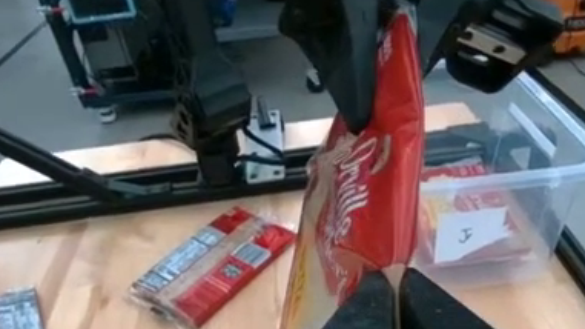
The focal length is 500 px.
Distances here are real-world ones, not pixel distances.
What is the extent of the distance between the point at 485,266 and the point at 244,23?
2.644 meters

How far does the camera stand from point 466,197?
1.290 feet

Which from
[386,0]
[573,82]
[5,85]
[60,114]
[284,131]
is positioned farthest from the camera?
[5,85]

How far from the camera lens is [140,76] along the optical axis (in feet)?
9.223

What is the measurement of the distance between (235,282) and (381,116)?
1.255ft

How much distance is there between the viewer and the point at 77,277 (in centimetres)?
56.4

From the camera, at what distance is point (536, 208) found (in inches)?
16.00

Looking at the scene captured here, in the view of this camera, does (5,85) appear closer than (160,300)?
No

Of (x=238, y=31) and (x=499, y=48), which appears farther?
(x=238, y=31)

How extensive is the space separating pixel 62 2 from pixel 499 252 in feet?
8.287

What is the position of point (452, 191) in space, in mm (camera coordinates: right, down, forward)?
(127, 21, 384)

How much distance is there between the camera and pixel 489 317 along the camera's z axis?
1.456ft

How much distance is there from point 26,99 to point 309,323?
339.5 cm

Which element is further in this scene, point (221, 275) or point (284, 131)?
point (284, 131)

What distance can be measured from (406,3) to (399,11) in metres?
0.022

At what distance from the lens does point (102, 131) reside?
265.9 cm

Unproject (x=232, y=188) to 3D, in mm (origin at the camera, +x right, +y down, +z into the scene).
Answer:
(-75, 32, 648)

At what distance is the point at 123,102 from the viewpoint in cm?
280.8

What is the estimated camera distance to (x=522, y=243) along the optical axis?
43.6 centimetres

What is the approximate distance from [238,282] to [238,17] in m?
2.658

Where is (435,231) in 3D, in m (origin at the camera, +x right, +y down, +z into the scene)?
(0.124, 0.058, 0.417)

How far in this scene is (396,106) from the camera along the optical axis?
0.520 ft

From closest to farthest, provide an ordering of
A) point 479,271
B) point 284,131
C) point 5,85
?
point 479,271 → point 284,131 → point 5,85
